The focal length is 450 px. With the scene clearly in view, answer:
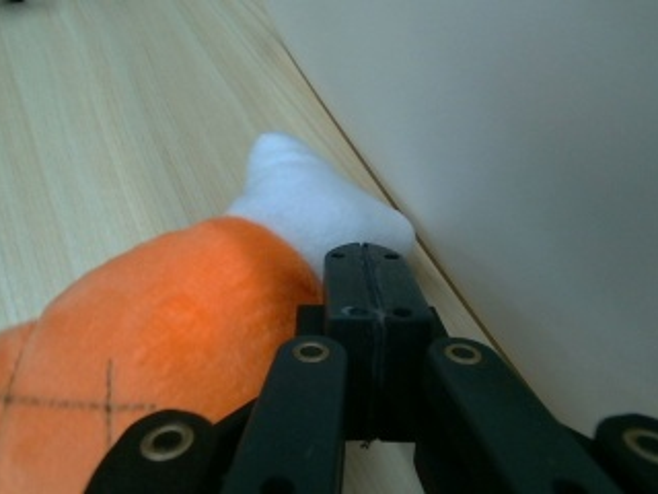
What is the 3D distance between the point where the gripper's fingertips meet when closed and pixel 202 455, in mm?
66

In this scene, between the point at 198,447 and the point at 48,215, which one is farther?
the point at 48,215

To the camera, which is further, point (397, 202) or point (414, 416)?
point (397, 202)

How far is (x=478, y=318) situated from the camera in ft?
0.476

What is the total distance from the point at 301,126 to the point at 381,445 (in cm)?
12.7

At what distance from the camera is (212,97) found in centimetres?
19.2

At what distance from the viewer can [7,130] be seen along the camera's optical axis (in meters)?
0.178

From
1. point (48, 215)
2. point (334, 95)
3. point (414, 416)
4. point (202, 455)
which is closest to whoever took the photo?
point (202, 455)

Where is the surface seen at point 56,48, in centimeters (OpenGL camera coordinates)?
(-12.9, 9.4, -20.6)

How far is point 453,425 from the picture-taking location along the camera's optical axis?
6.1 centimetres

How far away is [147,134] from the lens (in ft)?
0.588

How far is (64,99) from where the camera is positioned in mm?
189

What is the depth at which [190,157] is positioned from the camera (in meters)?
0.174

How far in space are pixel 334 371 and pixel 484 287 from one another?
0.284 feet

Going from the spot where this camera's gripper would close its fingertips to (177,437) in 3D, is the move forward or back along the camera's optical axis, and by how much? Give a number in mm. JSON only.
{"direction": "back", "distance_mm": 55}

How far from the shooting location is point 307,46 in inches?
7.37

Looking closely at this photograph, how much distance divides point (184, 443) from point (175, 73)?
184mm

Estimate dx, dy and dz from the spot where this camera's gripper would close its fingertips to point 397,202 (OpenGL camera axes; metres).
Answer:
(0.020, 0.023, -0.053)

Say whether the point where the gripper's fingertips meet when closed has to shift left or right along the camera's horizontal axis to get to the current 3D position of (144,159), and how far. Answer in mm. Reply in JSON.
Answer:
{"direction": "left", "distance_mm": 78}

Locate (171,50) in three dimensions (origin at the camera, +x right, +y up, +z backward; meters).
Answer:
(-0.074, 0.092, -0.207)

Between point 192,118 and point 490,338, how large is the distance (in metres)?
0.142

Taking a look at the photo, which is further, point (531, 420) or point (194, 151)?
point (194, 151)

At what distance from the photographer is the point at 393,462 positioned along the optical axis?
0.338 feet

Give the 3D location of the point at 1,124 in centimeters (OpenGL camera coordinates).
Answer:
(-13.6, 5.1, -18.0)

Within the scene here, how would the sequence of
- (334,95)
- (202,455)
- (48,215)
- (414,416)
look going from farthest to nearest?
(334,95)
(48,215)
(414,416)
(202,455)

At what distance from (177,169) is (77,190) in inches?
1.48

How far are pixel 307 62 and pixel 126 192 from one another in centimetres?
9.3
